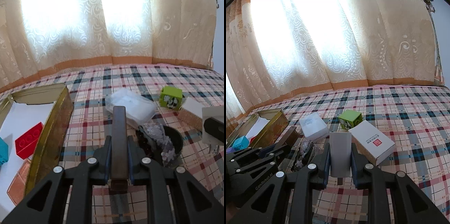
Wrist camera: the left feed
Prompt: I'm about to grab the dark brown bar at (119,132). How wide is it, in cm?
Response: 1.5 centimetres

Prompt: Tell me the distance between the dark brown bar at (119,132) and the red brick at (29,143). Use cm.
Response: 13.8 centimetres

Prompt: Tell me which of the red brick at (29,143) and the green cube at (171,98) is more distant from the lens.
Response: The green cube

